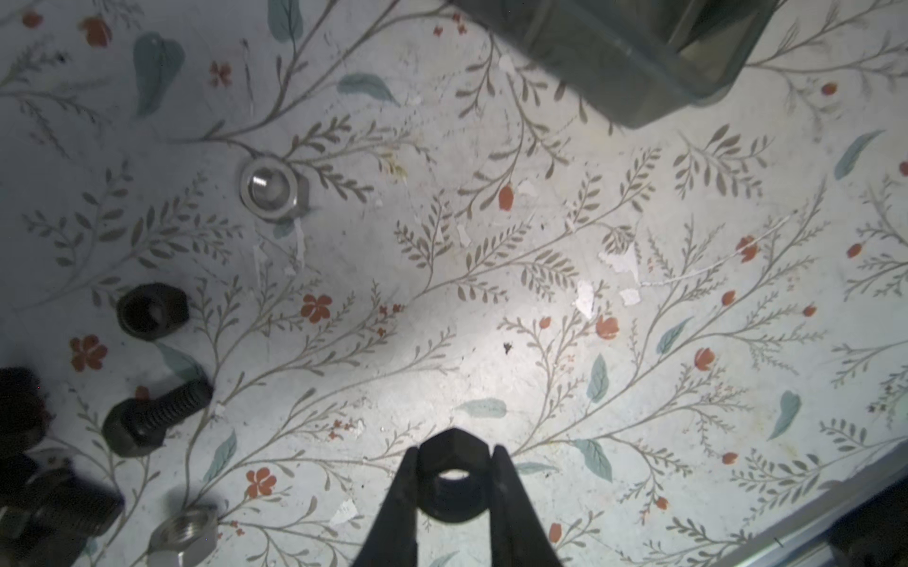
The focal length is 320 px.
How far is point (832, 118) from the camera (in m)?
0.16
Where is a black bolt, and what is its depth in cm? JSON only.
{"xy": [137, 422], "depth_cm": 13.4}
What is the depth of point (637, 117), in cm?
13.6
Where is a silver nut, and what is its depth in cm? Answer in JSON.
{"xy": [184, 538], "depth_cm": 14.1}
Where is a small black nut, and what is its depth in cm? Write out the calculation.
Position in the image: (152, 310)
Opposite edges: (148, 284), (156, 338)
Apparent span = √((156 − 148)² + (338 − 284)²) = 55 px
Physical span ≈ 2.2 cm
Distance = focal length × physical span ÷ apparent span = 320 × 2.2 ÷ 55 = 12.8 cm
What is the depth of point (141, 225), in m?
0.14
